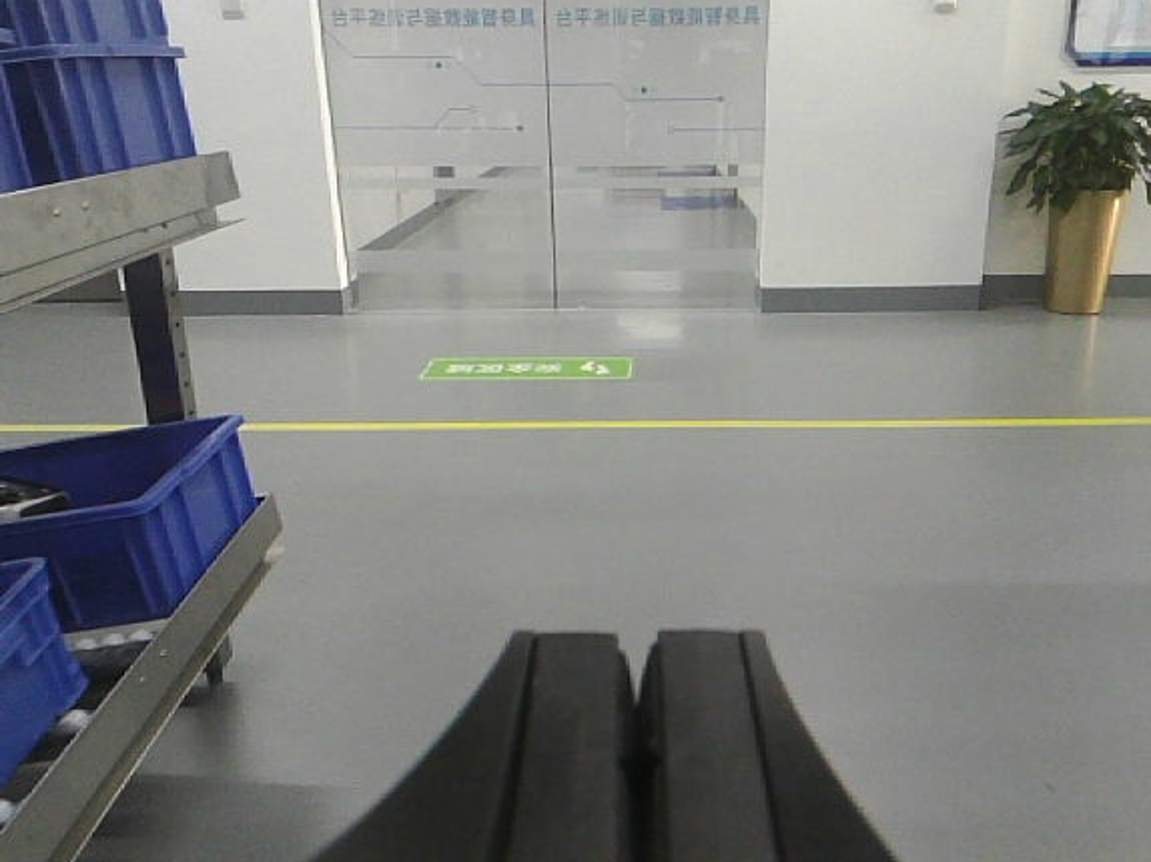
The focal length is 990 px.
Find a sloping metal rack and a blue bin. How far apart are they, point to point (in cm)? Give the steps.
Sloping metal rack: at (73, 231), depth ≈ 101.9 cm
Blue bin: at (101, 107), depth ≈ 114.6 cm
Difference in the image plane ≈ 17.1 cm
Depth difference = 114.6 − 101.9 = 12.7 cm
Total distance = √(difference in the image plane² + depth difference²) = √(17.1² + 12.7²) = 21.3 cm
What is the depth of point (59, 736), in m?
1.066
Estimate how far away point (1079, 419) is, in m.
2.957
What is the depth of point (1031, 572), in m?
2.072
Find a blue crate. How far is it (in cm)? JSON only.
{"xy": [163, 496], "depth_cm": 126.0}
